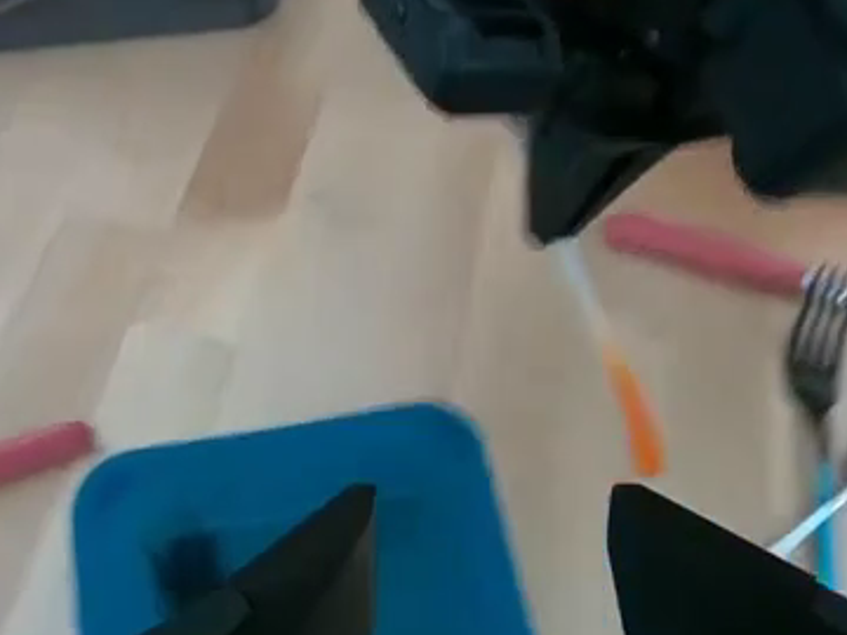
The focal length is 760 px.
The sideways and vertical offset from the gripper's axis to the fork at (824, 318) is 18.2 centimetres to the right and 4.0 centimetres down.
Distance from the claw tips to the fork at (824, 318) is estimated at 31.7 centimetres.
